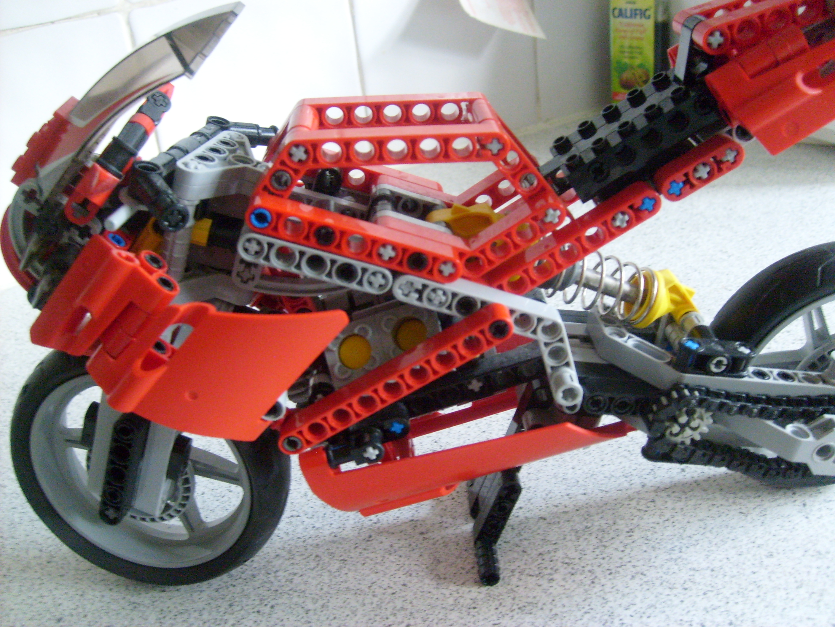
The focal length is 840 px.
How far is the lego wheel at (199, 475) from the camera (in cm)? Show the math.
Edges: (11, 421), (277, 524)
Real span ≈ 9.5 cm
Span in the image = √((277 − 11)² + (524 − 421)²) = 285 px
Distance = focal length × real span / span in the image = 840 × 9.5 / 285 = 28.0 cm
